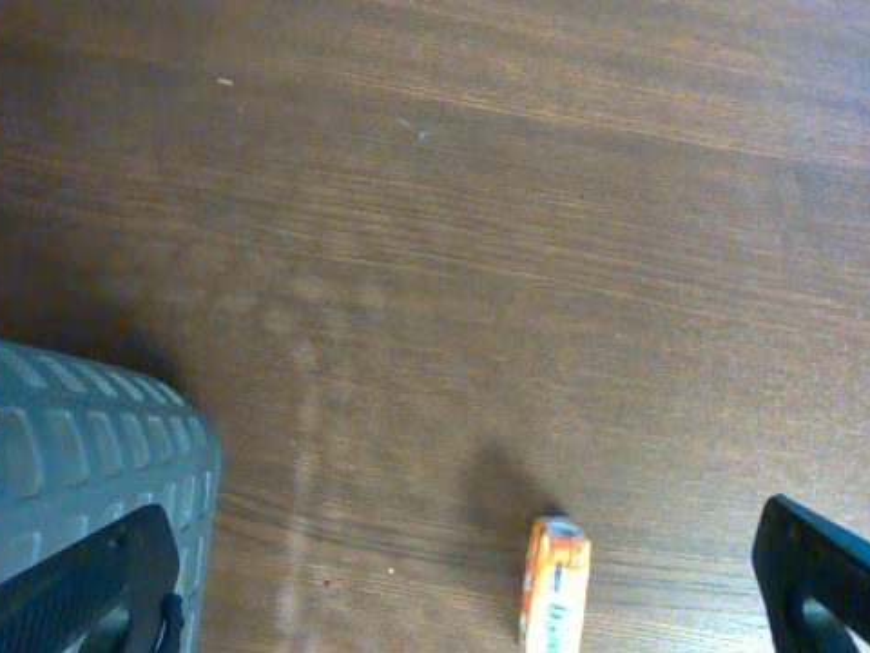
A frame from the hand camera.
1. Which direction and how far sideways to align the fingertips with the grey perforated basket at (42, 441)?
A) 11.8 cm left
B) 11.8 cm right
A) 11.8 cm left
2. Along the approach axis, how far is the grey perforated basket at (42, 441) ahead of the jaws?
A) 2.9 cm
B) 6.1 cm
B) 6.1 cm
